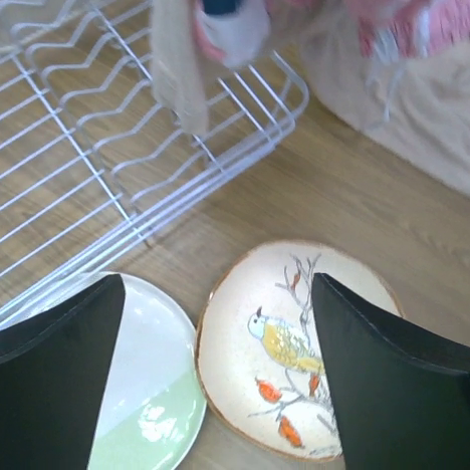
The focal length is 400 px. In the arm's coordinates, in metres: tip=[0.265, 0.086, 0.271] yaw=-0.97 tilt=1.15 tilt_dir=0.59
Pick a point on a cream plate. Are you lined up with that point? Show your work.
Cream plate: pixel (152, 412)
Where the gripper would land if lowered vertically: (222, 320)
Error right in the picture ~ -0.067 m
Error up in the picture ~ -0.084 m
Picture right, in the arm's axes = (cos(yaw), sin(yaw)) = (cos(-0.97), sin(-0.97)) = (0.565, -0.825)
Picture up, in the arm's axes = (-sin(yaw), cos(yaw)) = (0.825, 0.565)
Move = error right * picture right + error up * picture up = -0.067 * (0.565, -0.825) + (-0.084) * (0.825, 0.565) = (-0.107, 0.008) m
New position = tip + move = (0.265, 0.086) + (-0.107, 0.008) = (0.158, 0.094) m
Length of the move = sqrt((-0.107)**2 + 0.008**2) = 0.107 m
Lined up (within 0.02 m)? 0.107 >= 0.02, so no
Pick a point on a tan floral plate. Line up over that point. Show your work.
Tan floral plate: pixel (259, 364)
Where the gripper would land if lowered vertically: (222, 320)
Error right in the picture ~ 0.034 m
Error up in the picture ~ -0.042 m
Picture right, in the arm's axes = (cos(yaw), sin(yaw)) = (cos(-0.97), sin(-0.97)) = (0.565, -0.825)
Picture up, in the arm's axes = (-sin(yaw), cos(yaw)) = (0.825, 0.565)
Move = error right * picture right + error up * picture up = 0.034 * (0.565, -0.825) + (-0.042) * (0.825, 0.565) = (-0.015, -0.052) m
New position = tip + move = (0.265, 0.086) + (-0.015, -0.052) = (0.250, 0.034) m
Length of the move = sqrt((-0.015)**2 + (-0.052)**2) = 0.054 m
Lined up before the move (within 0.02 m)? 0.054 >= 0.02, so no
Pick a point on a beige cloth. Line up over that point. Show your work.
Beige cloth: pixel (460, 105)
Where the gripper would land if lowered vertically: (222, 320)
Error right in the picture ~ 0.272 m
Error up in the picture ~ 0.234 m
Picture right, in the arm's axes = (cos(yaw), sin(yaw)) = (cos(-0.97), sin(-0.97)) = (0.565, -0.825)
Picture up, in the arm's axes = (-sin(yaw), cos(yaw)) = (0.825, 0.565)
Move = error right * picture right + error up * picture up = 0.272 * (0.565, -0.825) + 0.234 * (0.825, 0.565) = (0.347, -0.092) m
New position = tip + move = (0.265, 0.086) + (0.347, -0.092) = (0.612, -0.006) m
Length of the move = sqrt(0.347**2 + (-0.092)**2) = 0.359 m
Lined up before the move (within 0.02 m)? 0.359 >= 0.02, so no
